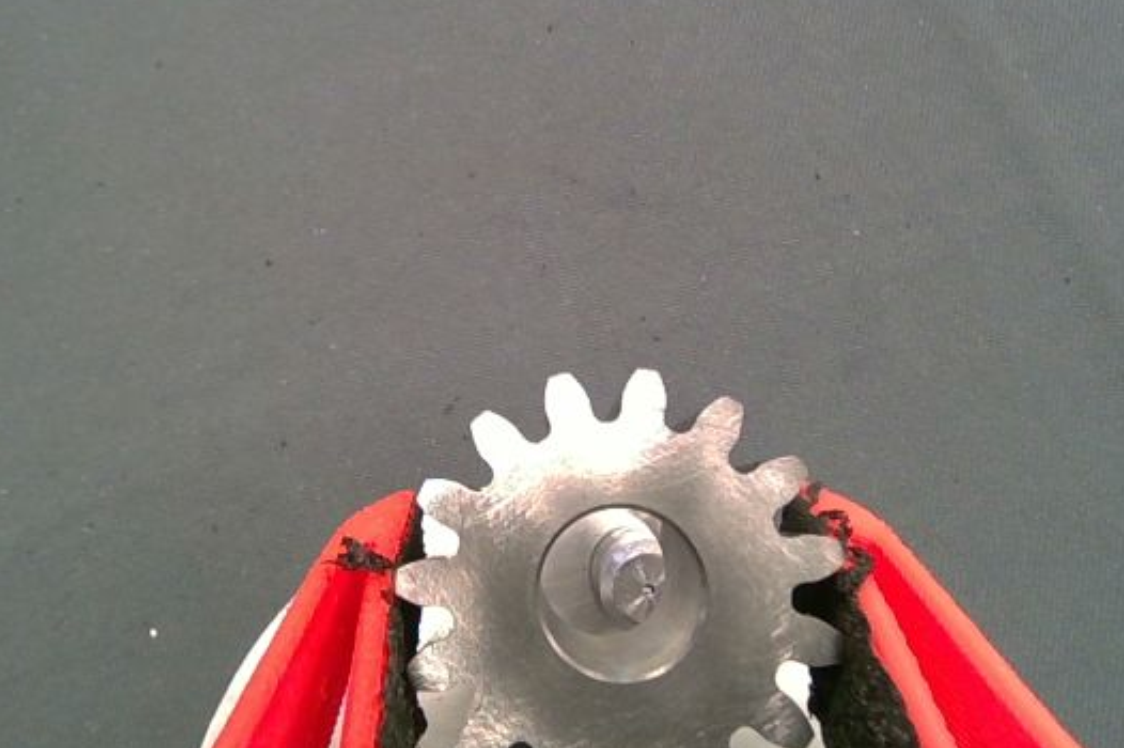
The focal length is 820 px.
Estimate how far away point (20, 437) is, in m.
0.16
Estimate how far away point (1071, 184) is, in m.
0.16
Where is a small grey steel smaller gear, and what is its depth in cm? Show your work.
Pixel: (614, 582)
Opposite edges: (397, 587), (790, 605)
Apparent size = sqrt((790 - 397)^2 + (605 - 587)^2) = 393 px
Actual size ≈ 3.5 cm
Distance = focal length * actual size / apparent size = 820 * 3.5 / 393 = 7.3 cm
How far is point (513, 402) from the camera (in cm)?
15.7
